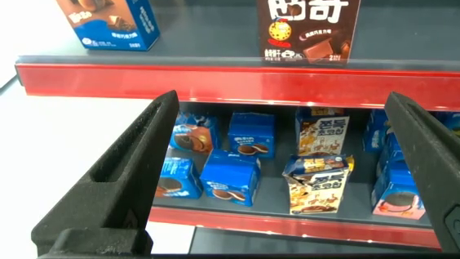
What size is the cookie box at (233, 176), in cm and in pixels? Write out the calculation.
Physical size ≈ 11.8 cm
Edges: (203, 169), (258, 183)
Size in pixels = √((258 - 203)² + (183 - 169)²) = 57 px
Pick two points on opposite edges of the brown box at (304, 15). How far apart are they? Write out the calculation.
Physical size ≈ 8.7 cm
Edges: (258, 15), (356, 15)
Size in pixels = 356 - 258 = 98 px
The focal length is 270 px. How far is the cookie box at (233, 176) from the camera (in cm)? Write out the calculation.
Depth = focal length × physical size / size in pixels = 270 × 11.8 / 57 = 55.9 cm
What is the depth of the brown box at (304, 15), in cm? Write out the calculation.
Depth = focal length × physical size / size in pixels = 270 × 8.7 / 98 = 24.0 cm
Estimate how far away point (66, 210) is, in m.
0.069
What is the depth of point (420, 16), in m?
0.328
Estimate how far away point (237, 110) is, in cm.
67.3
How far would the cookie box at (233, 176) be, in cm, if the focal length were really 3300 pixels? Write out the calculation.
Depth = focal length × physical size / size in pixels = 3300 × 11.8 / 57 = 683.2 cm
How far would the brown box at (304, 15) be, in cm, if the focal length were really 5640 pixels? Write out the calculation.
Depth = focal length × physical size / size in pixels = 5640 × 8.7 / 98 = 500.7 cm
